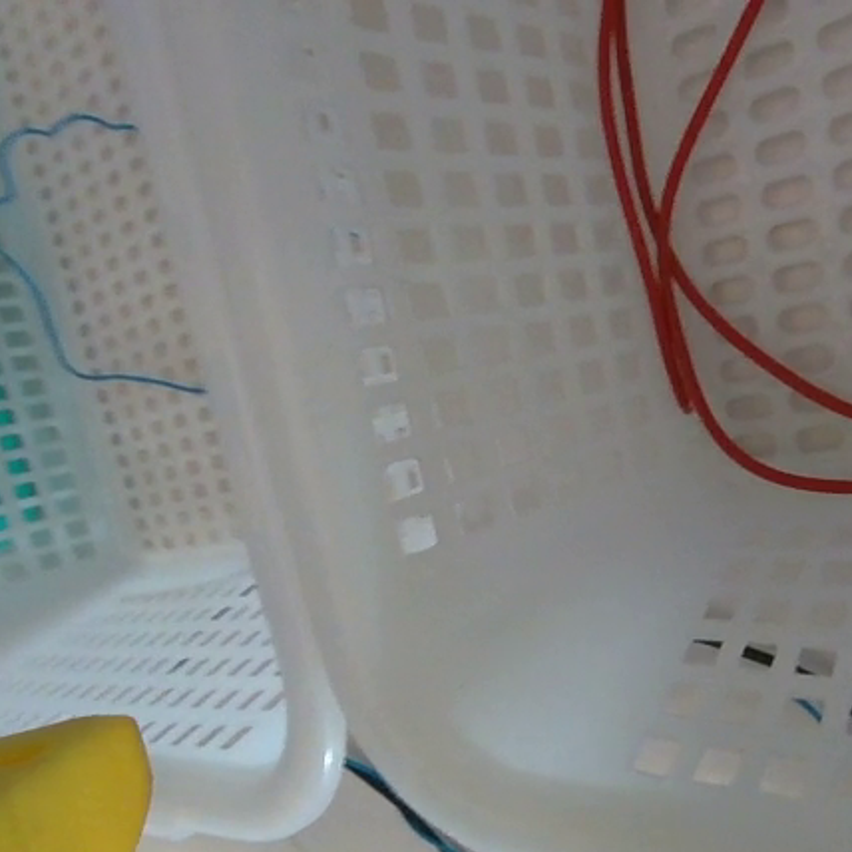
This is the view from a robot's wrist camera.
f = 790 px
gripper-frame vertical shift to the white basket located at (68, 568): Down by 11 centimeters
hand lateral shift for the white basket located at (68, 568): Left by 20 centimeters
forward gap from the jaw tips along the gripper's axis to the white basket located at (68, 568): 21 centimeters
